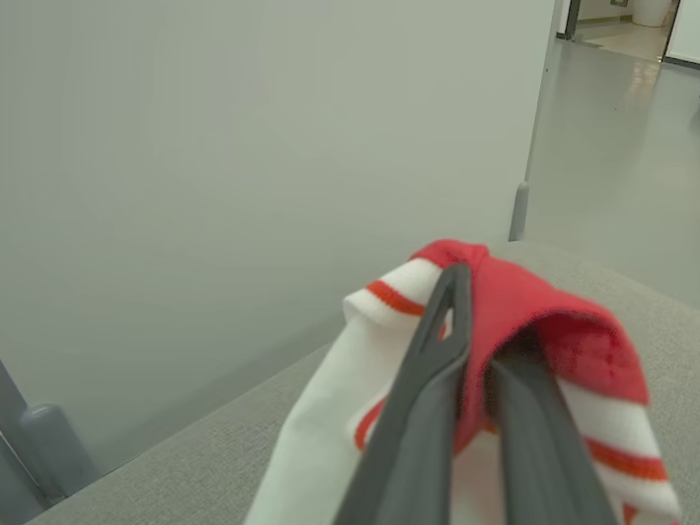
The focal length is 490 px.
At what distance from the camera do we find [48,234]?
57.1cm

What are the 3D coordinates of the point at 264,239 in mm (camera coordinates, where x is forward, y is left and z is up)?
(741, 119, 35)

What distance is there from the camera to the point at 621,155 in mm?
1917

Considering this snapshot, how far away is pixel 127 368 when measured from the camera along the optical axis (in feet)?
2.324

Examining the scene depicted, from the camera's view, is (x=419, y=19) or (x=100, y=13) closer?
(x=100, y=13)

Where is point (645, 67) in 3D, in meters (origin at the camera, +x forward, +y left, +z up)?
(3.097, -2.128, 1.440)

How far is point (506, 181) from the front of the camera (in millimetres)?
1065

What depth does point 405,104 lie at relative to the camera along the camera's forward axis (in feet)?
2.553

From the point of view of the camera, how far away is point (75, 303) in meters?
0.625

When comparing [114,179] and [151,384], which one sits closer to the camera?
[114,179]

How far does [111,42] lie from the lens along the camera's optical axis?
1.699 feet

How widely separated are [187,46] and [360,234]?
1.304 ft

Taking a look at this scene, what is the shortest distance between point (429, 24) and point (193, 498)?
69.4cm

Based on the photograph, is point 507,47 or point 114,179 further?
point 507,47

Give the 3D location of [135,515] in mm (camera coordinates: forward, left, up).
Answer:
(361, 143, -172)

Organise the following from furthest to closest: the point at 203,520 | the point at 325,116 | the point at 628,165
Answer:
the point at 628,165, the point at 325,116, the point at 203,520

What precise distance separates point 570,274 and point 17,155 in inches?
23.62

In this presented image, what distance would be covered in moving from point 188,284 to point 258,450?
0.356m

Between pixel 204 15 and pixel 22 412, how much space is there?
50.8cm

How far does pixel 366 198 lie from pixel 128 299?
1.219 feet

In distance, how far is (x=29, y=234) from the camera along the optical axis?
0.561m

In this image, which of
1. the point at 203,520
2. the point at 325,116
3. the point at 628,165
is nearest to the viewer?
the point at 203,520

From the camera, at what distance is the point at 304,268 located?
0.815 m
